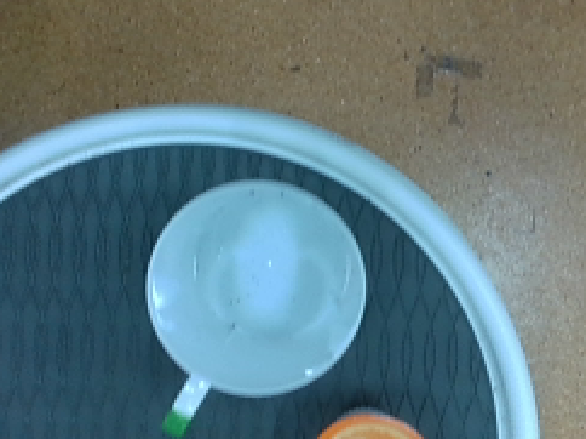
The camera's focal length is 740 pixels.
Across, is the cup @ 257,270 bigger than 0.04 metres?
yes
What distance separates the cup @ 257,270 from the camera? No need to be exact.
32 centimetres
